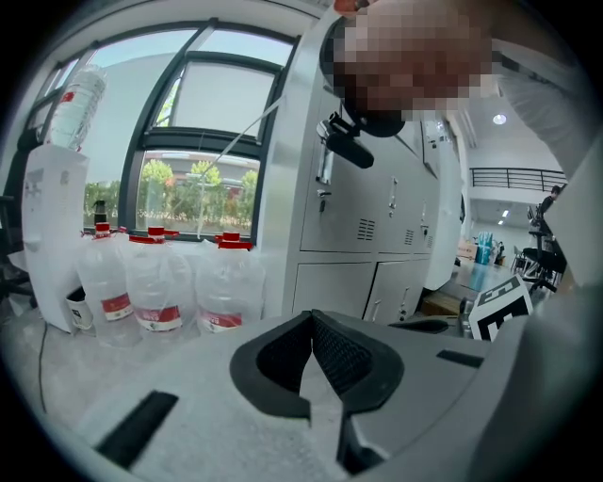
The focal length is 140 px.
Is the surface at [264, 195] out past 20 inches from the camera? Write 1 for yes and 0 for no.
1
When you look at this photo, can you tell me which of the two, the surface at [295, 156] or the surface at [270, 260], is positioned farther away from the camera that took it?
surface at [270, 260]
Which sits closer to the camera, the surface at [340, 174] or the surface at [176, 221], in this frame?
surface at [340, 174]
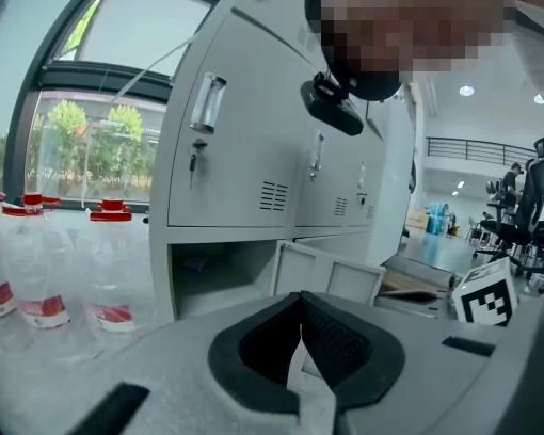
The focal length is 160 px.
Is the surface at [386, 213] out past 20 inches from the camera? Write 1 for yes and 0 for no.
1
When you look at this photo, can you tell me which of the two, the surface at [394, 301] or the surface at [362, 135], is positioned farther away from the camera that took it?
surface at [362, 135]
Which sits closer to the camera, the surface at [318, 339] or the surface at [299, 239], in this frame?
surface at [318, 339]
